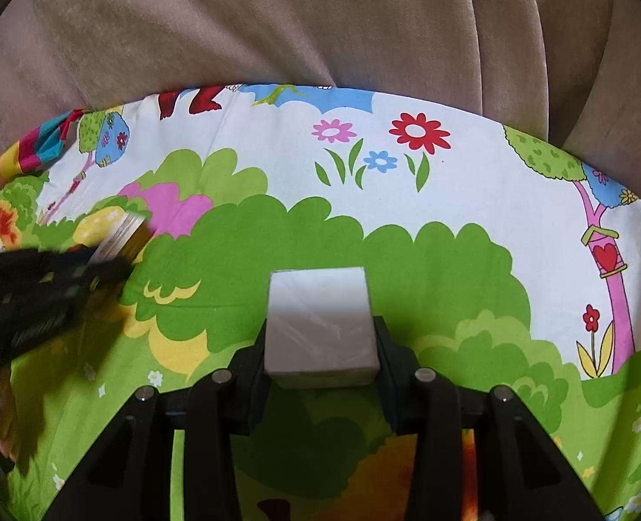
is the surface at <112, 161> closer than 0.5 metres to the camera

yes

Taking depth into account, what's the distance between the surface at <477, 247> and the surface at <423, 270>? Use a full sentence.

The actual distance between the surface at <477, 247> and the surface at <423, 270> is close to 0.037 metres.

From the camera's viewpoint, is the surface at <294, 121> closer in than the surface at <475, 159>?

no

